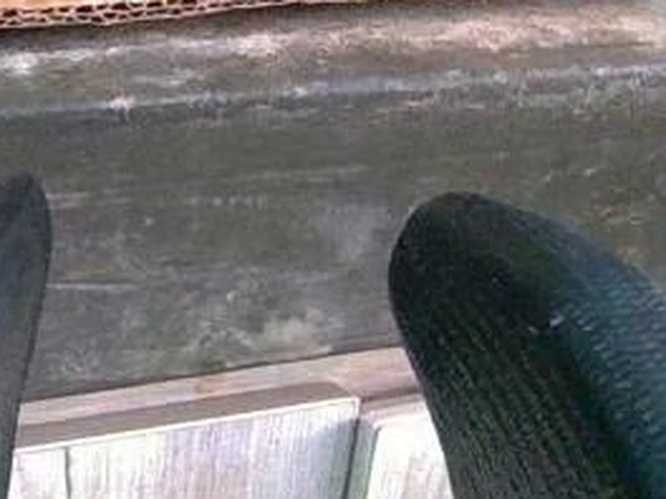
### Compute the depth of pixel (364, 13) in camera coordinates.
25.3 cm, roughly.

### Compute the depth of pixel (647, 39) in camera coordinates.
26.5 cm, roughly.

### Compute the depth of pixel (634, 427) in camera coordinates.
6.7 cm, roughly.

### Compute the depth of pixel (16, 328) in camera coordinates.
7.8 cm, roughly.

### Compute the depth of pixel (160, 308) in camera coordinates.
23.7 cm, roughly.

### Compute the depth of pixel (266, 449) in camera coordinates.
27.9 cm, roughly.

